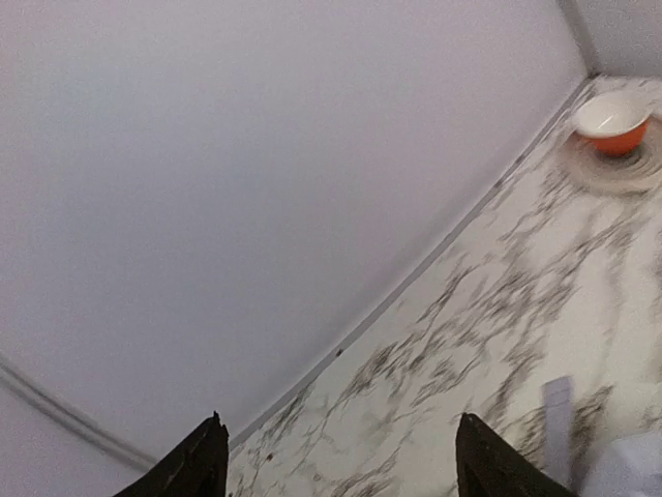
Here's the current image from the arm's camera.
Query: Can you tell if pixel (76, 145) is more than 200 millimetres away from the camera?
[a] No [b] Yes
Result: [b] Yes
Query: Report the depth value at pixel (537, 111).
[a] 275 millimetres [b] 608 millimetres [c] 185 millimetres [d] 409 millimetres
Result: [b] 608 millimetres
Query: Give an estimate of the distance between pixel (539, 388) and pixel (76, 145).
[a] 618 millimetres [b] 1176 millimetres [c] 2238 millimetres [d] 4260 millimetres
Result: [a] 618 millimetres
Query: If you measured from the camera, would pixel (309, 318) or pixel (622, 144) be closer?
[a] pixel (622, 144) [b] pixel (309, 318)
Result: [a] pixel (622, 144)
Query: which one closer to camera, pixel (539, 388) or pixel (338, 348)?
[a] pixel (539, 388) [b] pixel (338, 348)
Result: [a] pixel (539, 388)
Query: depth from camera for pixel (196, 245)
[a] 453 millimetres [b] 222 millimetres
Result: [a] 453 millimetres
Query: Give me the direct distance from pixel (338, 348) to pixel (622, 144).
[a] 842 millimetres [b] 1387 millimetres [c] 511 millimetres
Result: [c] 511 millimetres
